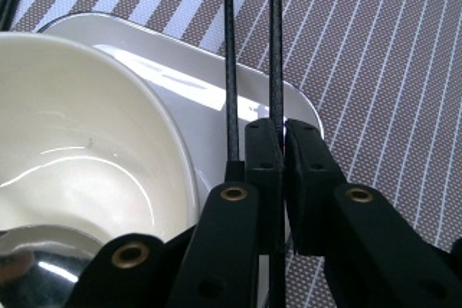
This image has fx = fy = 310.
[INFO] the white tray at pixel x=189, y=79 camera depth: 167 mm.
